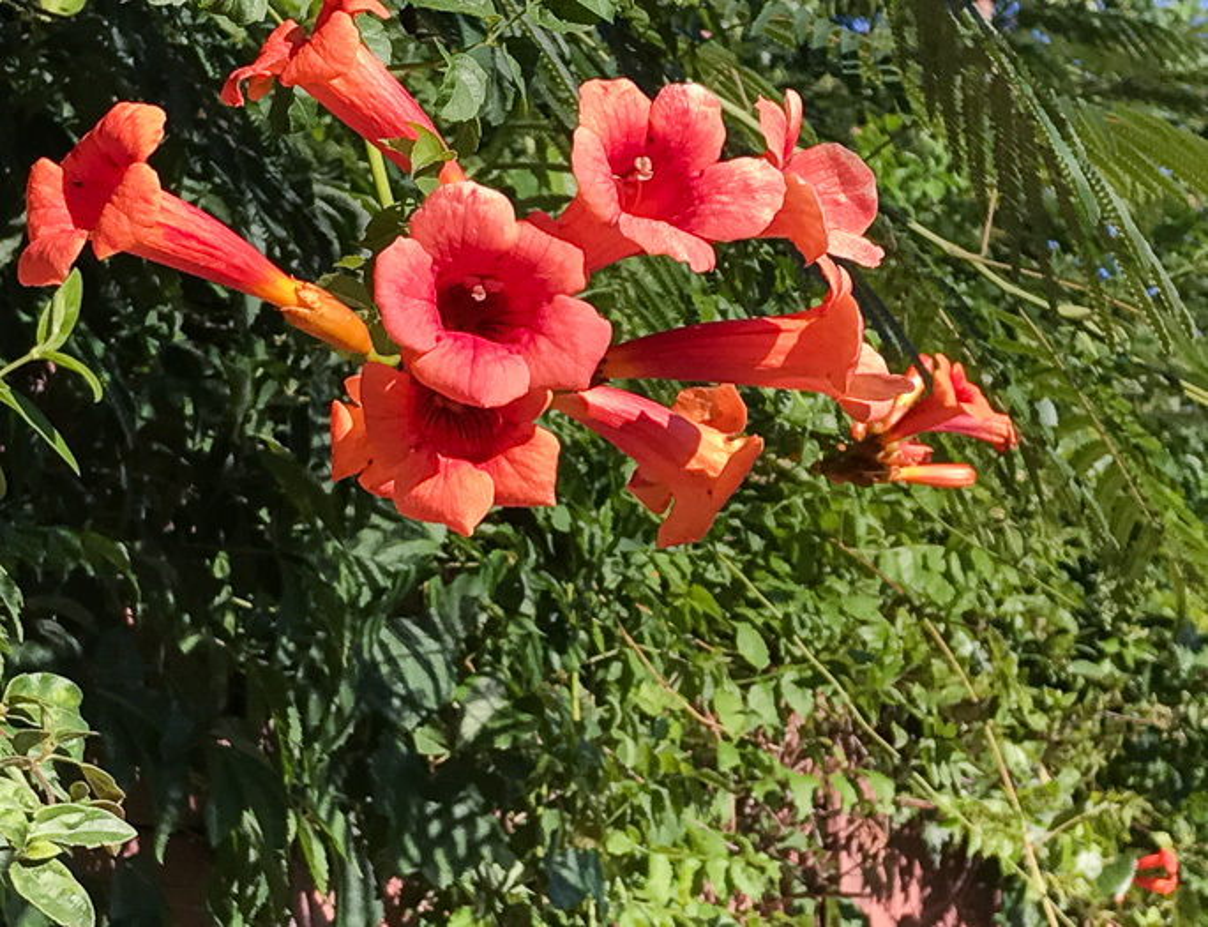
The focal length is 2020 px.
What's the straight distance from the flower petal at (x=48, y=228) over to the surface at (x=839, y=364)? A rough figure will do.
18 cm
Is it more than 99 cm from the camera to the flower petal at (x=48, y=228)?
nope
Estimate the camera's range to the elongated flower tube at (x=156, y=226). A rough figure will do.
45 cm
Give me the depth of the surface at (x=839, y=364). A rough figure will do.
46 cm
Report the depth value at the green leaf at (x=80, y=827). A rough figure will do.
51 cm
From this vantage point, how far off is the surface at (x=694, y=472)? A rough figure will do.
48 cm
